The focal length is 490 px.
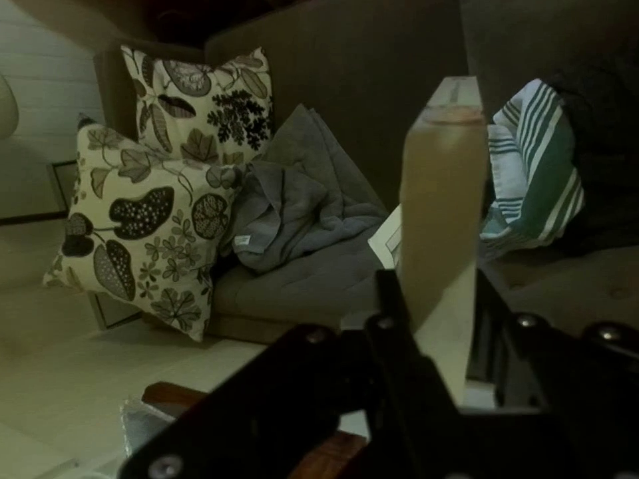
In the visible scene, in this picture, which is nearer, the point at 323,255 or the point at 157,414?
the point at 157,414

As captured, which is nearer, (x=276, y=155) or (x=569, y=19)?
(x=569, y=19)

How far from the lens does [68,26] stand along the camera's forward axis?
137.2 centimetres

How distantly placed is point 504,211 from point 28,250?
1.13 metres

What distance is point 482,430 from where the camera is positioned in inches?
3.54

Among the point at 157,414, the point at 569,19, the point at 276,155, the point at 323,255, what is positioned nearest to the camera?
the point at 157,414

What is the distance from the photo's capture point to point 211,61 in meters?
1.41

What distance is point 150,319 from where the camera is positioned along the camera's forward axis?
1.35m

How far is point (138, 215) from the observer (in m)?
1.05

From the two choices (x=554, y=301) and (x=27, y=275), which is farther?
(x=27, y=275)

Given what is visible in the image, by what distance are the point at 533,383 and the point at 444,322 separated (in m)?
0.05

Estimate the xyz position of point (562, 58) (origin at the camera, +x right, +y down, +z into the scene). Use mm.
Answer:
(455, -339, 895)

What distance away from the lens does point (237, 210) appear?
120.6 cm

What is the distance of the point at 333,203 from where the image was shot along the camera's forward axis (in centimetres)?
125.1

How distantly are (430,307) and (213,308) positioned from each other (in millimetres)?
1037

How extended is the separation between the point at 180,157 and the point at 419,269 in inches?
45.33

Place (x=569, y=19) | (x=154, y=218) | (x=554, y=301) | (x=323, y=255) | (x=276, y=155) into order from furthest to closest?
(x=276, y=155)
(x=323, y=255)
(x=154, y=218)
(x=569, y=19)
(x=554, y=301)

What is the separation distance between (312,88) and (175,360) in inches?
28.75

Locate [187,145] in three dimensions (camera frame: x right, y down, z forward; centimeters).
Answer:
(-32.2, -23.1, 121.5)

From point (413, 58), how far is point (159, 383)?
0.84 metres

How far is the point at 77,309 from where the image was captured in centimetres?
134.5

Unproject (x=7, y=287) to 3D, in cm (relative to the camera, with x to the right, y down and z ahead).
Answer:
(-75.9, 11.7, 123.2)

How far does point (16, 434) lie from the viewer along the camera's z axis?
84.5 cm
